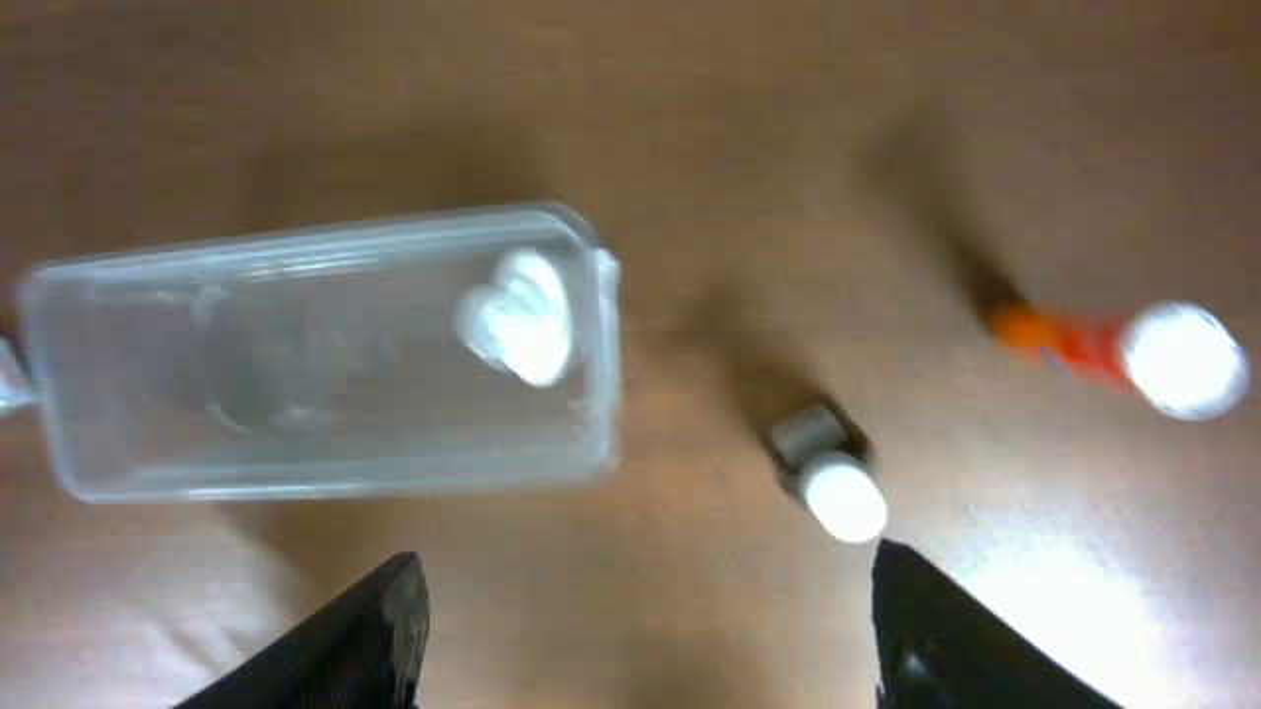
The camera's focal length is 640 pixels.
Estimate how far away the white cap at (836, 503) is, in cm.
28.6
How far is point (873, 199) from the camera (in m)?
0.372
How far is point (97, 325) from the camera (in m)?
0.376
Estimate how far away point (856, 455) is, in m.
0.319
